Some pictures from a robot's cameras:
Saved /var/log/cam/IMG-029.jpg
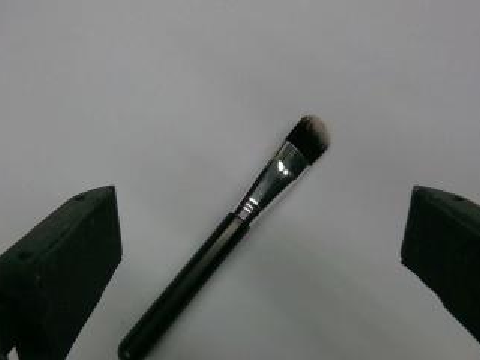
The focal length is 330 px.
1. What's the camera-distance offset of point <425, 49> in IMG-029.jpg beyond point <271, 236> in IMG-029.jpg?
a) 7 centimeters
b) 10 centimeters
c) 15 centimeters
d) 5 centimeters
d)
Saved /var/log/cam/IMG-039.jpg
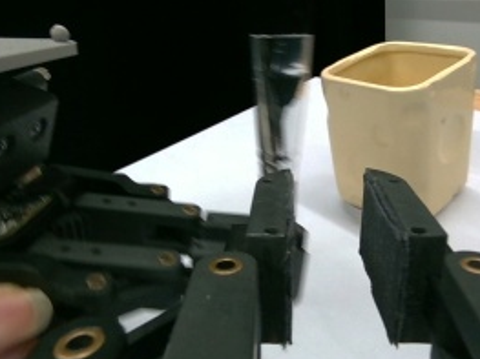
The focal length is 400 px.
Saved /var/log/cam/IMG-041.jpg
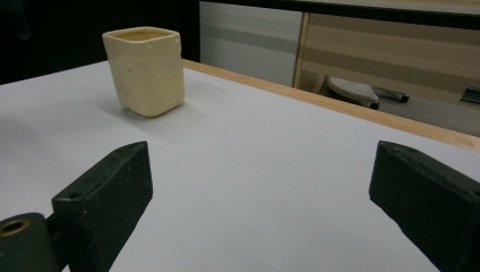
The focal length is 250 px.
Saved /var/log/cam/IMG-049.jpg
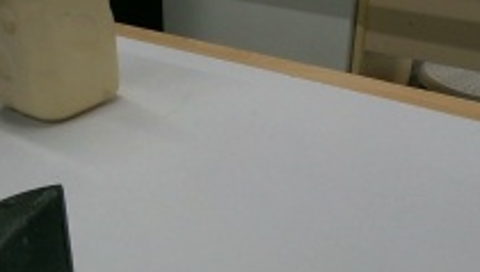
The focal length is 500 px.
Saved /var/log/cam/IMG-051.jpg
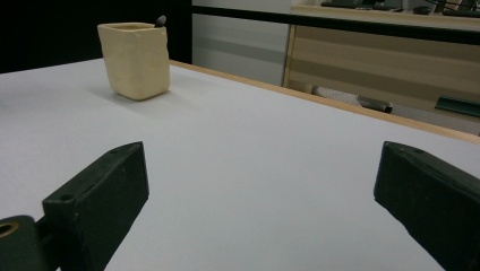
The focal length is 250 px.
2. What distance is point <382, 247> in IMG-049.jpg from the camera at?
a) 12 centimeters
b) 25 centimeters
b)
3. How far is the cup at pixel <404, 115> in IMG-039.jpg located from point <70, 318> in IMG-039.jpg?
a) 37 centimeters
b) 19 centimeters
b)
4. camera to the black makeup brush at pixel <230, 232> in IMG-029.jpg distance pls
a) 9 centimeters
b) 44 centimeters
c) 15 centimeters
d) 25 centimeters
c)
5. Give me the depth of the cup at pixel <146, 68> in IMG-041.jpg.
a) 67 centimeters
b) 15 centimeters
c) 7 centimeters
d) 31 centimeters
d)
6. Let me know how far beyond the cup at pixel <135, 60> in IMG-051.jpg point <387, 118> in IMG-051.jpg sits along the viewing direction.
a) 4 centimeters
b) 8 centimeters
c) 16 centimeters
b)
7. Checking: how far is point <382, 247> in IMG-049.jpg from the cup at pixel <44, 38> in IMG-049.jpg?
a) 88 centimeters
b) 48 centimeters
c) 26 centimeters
c)
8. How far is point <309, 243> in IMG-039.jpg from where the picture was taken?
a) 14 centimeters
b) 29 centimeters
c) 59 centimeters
b)
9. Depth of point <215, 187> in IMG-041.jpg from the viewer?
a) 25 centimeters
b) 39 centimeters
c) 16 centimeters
a)
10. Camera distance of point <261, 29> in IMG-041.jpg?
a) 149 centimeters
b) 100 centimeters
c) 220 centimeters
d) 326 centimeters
a)
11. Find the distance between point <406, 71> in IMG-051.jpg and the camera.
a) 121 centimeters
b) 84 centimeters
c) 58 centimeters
a)
